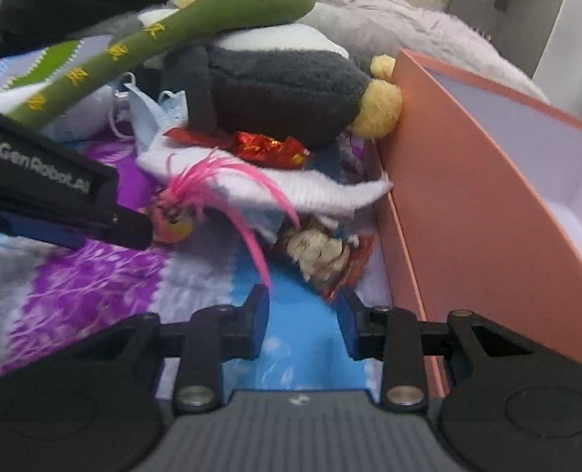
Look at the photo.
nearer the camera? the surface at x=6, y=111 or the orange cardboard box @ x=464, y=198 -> orange cardboard box @ x=464, y=198
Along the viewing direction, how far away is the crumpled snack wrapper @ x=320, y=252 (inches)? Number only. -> 8.1
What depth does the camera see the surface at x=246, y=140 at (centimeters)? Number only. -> 22.3
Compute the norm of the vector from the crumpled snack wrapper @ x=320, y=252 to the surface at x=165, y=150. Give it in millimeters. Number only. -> 132
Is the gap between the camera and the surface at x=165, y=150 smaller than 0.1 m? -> No.
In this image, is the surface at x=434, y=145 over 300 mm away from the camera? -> No.
